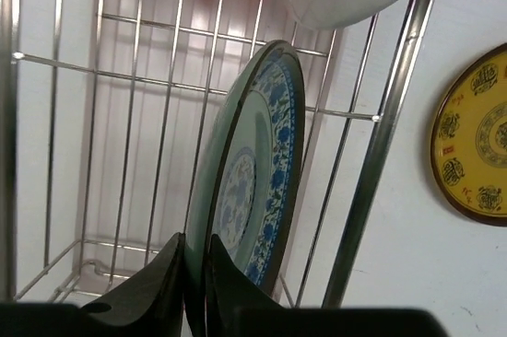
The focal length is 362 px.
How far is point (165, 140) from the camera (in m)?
0.306
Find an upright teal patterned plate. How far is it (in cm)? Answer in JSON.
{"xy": [254, 179], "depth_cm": 20.8}
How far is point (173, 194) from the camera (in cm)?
32.0
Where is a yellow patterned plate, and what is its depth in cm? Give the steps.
Location: (474, 146)
Opposite edges: (467, 68), (467, 217)
Span in the image = 217 - 68 = 149 px
Real span ≈ 12.3 cm
Depth = focal length · real span / span in the image = 362 · 12.3 / 149 = 29.9 cm
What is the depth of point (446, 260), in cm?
33.5
